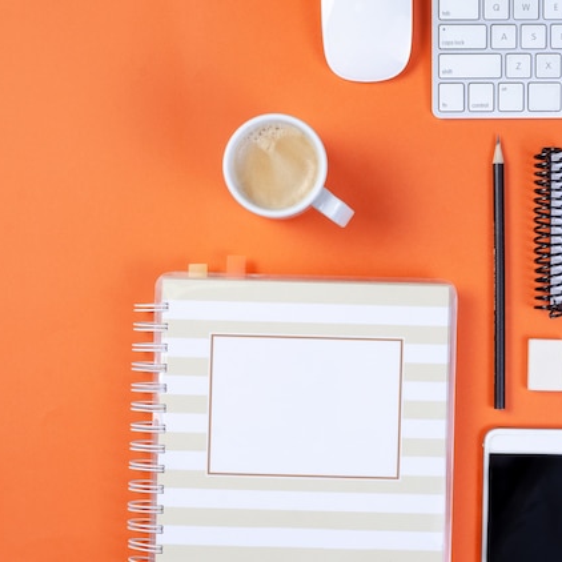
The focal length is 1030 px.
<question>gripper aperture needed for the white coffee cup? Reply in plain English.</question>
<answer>The span of the white coffee cup from edge to edge is 62 mm.</answer>
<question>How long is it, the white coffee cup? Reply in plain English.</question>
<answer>The span of the white coffee cup along its longest direction is 89 mm.</answer>
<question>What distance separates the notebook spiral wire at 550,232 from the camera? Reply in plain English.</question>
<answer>The camera sees the notebook spiral wire at 550,232 at a depth of 653 mm.</answer>
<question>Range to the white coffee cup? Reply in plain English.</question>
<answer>Relative to the camera, the white coffee cup sits at a depth of 633 mm.</answer>
